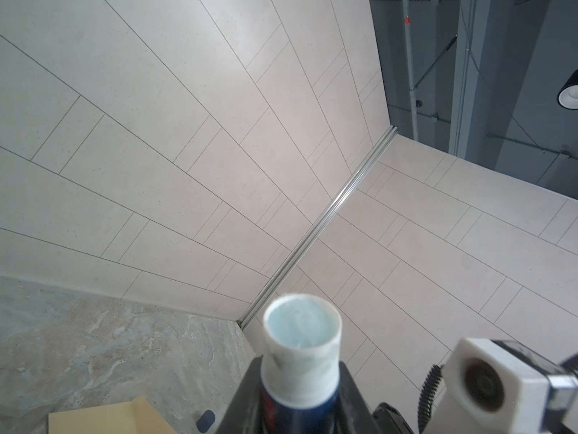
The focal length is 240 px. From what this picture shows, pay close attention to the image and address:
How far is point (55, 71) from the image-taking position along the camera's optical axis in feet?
1.293

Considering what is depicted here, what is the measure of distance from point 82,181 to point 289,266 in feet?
2.197

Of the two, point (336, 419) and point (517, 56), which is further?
point (517, 56)

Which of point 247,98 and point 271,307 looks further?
point 247,98

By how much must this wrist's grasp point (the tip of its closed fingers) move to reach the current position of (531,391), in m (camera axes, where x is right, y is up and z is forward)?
(0.105, -0.014, 0.008)

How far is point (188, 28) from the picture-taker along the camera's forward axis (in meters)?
0.473

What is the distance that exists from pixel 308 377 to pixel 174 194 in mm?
602

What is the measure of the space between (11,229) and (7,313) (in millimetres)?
137

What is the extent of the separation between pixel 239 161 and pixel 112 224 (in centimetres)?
31.7

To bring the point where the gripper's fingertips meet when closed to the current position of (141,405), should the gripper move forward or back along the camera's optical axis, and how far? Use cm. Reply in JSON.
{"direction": "forward", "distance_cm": 31.5}

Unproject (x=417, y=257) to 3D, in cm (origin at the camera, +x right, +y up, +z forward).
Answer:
(41.6, -12.5, 76.6)

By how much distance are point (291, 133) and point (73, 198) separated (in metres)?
0.516

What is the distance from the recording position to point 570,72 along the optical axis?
6.860ft

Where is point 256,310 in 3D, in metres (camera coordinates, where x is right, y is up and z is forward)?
(-0.128, -0.349, 0.945)

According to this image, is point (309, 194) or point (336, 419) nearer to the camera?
point (336, 419)

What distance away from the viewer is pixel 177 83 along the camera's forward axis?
49.9cm

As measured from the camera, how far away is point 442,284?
0.705m

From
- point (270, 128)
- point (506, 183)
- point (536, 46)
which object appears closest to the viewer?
point (270, 128)

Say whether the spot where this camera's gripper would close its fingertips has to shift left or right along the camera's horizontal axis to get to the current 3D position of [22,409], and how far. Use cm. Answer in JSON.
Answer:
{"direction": "left", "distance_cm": 34.3}

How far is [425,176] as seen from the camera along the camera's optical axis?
865 mm

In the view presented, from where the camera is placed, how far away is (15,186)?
0.418m

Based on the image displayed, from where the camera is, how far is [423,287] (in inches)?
28.47

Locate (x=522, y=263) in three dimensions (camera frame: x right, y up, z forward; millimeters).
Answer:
(636, -120, 641)

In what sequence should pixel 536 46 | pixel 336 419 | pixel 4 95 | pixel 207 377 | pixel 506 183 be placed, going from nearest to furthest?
pixel 336 419 → pixel 4 95 → pixel 207 377 → pixel 506 183 → pixel 536 46

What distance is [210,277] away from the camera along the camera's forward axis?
0.768 metres

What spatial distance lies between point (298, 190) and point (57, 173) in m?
0.589

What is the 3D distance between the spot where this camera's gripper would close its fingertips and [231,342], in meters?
0.773
